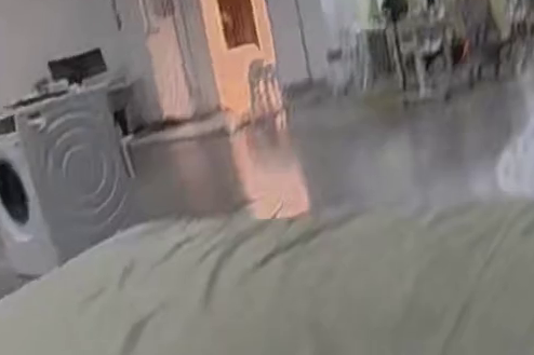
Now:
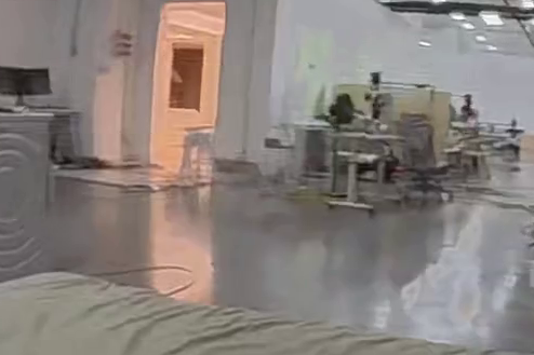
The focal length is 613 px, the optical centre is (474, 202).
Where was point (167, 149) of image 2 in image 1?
[234, 90]
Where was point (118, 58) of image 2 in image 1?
[164, 17]
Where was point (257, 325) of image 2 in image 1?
[339, 221]
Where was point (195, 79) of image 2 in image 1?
[245, 15]
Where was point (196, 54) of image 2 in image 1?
out of view
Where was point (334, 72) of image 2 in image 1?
out of view
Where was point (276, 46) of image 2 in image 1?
out of view
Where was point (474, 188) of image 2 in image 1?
out of view
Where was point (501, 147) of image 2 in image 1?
out of view
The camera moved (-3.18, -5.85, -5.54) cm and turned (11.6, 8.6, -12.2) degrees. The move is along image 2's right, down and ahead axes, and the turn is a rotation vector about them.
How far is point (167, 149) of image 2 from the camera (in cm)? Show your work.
Match in image 1: (234, 90)
Lens distortion: too large to triangulate
Depth by eye ≈ 739.1 cm
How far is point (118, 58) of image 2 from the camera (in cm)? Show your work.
Match in image 1: (164, 17)
Lens distortion: too large to triangulate
Depth by eye ≈ 705.0 cm
